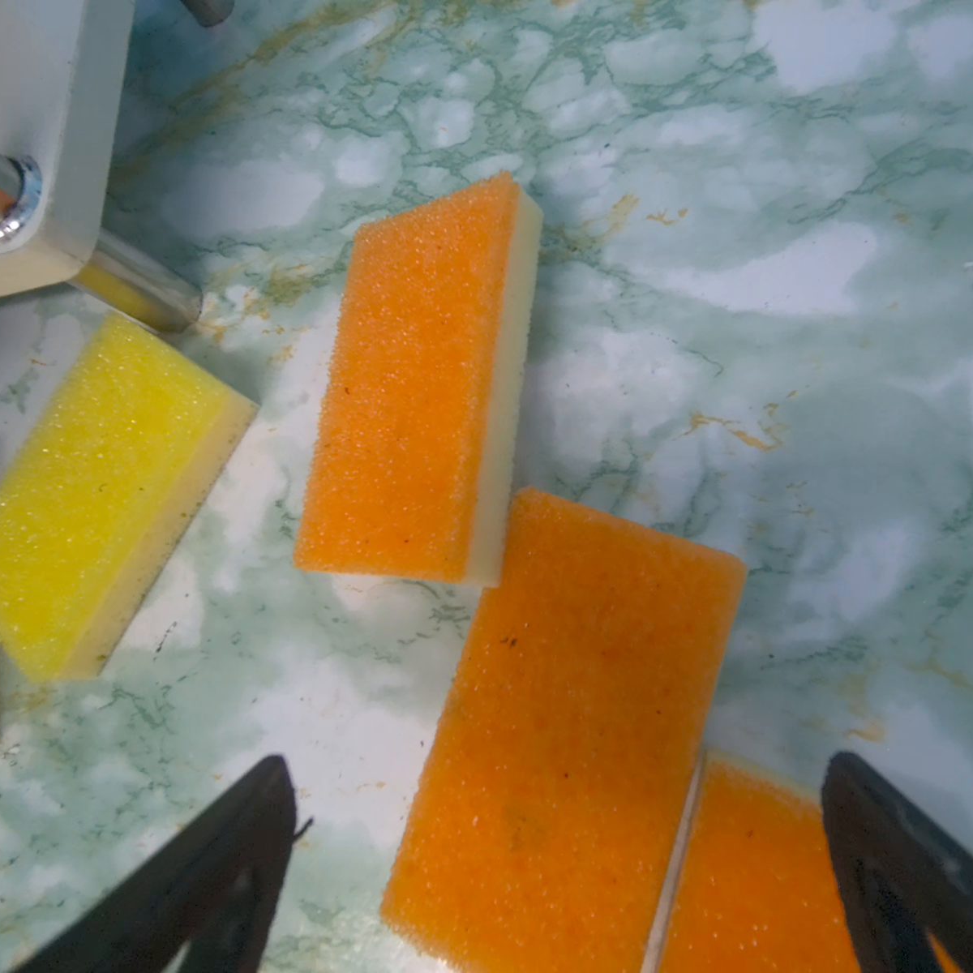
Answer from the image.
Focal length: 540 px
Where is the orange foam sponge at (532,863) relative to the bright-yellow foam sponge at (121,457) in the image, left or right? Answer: right
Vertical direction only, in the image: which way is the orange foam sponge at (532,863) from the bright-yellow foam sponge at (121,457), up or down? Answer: down
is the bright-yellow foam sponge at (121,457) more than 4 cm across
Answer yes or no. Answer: yes
